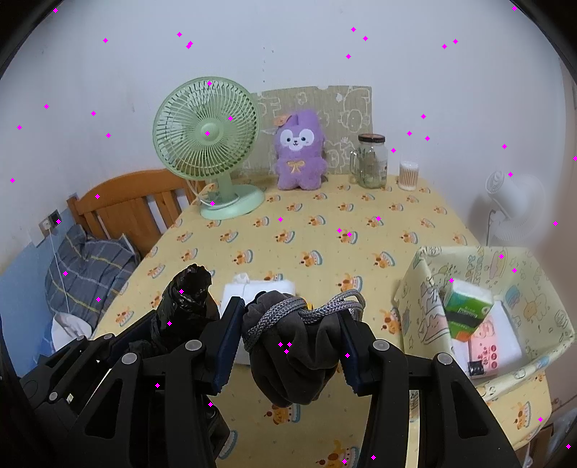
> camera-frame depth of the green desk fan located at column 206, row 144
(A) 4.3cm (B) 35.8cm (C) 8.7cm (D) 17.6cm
(B)
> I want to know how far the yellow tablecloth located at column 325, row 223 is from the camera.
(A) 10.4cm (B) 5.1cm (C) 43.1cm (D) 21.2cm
(C)
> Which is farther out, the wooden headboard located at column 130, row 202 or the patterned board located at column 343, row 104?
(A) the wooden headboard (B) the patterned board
(A)
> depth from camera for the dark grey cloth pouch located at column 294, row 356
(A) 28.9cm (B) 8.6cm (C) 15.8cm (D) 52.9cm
(B)
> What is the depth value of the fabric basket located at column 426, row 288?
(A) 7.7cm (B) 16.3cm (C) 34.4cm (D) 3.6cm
(B)
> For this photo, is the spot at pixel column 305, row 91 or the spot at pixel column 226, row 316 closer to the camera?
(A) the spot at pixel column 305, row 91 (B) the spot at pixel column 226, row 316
(B)
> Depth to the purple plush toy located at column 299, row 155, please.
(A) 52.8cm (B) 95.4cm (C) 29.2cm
(A)
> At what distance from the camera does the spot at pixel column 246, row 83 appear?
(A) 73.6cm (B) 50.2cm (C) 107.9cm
(B)
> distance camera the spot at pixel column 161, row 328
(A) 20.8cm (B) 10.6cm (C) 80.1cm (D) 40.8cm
(B)
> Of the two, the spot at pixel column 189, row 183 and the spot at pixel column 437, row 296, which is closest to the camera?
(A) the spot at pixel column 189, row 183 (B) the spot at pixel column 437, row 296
(B)
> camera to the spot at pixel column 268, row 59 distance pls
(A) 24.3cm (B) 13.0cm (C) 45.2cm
(C)
